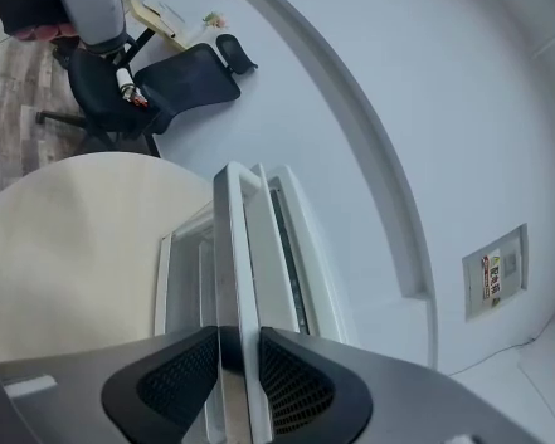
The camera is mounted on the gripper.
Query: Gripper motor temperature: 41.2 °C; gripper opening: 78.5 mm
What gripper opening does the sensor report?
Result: 78.5 mm
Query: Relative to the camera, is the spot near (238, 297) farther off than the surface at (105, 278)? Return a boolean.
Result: false
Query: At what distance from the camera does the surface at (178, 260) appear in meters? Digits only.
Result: 0.281
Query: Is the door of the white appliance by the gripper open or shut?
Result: open
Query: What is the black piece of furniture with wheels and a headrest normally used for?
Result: sitting at a desk
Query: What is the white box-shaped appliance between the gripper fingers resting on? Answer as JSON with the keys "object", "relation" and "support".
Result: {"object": "white box-shaped appliance", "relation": "on", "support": "round table"}
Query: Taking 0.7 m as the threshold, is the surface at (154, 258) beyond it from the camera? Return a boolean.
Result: false
